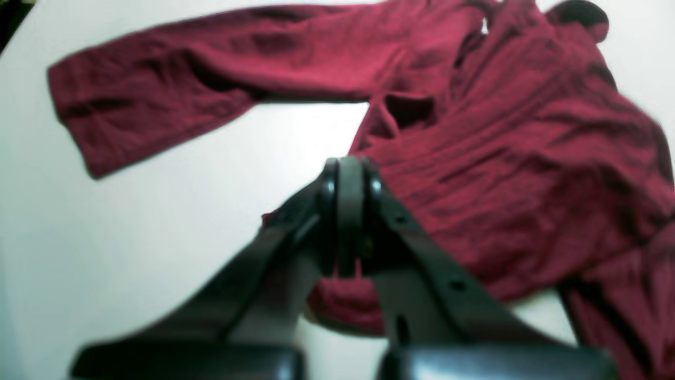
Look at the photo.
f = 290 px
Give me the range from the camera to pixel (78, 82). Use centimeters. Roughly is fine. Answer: 21 cm.
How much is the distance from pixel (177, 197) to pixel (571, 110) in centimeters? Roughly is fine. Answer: 30 cm.
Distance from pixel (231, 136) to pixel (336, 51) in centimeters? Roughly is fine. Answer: 11 cm.
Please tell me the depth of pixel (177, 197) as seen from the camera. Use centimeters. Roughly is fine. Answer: 19 cm.
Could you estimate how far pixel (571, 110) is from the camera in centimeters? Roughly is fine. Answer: 22 cm.
